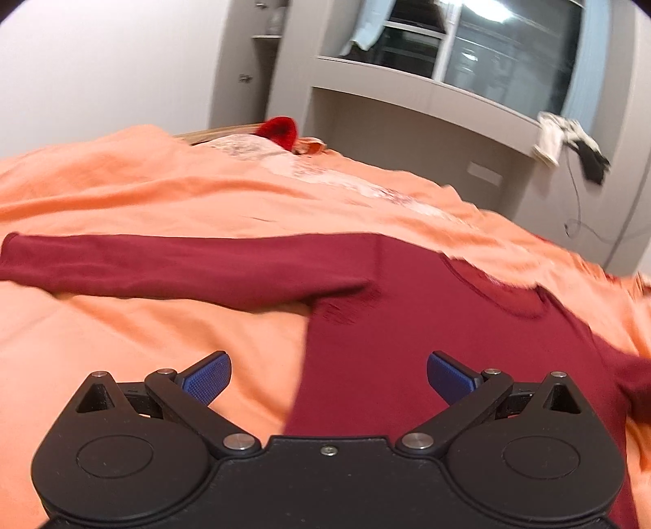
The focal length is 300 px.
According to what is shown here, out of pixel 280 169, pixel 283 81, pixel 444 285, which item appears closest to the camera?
pixel 444 285

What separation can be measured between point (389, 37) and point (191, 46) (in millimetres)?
1498

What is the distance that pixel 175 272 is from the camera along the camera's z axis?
26.0cm

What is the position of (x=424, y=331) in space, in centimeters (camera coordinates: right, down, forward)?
(9.3, 5.0, 30.0)

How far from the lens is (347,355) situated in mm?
251

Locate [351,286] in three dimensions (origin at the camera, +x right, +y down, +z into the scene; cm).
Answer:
(1.9, 0.5, 32.3)

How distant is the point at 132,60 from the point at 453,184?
2.159 meters

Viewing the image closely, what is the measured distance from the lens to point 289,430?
0.560 ft

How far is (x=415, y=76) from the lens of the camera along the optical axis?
4.373 ft

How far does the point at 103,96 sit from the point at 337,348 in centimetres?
156.0

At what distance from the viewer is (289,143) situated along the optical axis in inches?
43.94

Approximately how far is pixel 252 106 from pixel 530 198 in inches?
75.97

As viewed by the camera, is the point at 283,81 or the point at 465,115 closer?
the point at 465,115

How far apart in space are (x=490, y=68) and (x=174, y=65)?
2.198m

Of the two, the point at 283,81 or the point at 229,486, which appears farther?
the point at 283,81

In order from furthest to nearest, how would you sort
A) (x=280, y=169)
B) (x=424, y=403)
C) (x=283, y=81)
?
(x=283, y=81) → (x=280, y=169) → (x=424, y=403)

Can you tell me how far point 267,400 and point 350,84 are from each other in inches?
69.15

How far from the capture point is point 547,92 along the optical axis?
5.324ft

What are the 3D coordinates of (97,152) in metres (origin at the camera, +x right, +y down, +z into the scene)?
(-0.402, -0.221, 0.370)

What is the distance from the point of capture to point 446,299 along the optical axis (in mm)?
350

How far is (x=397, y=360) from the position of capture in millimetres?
259

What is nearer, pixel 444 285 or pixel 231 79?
pixel 444 285

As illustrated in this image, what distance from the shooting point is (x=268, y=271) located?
304 millimetres
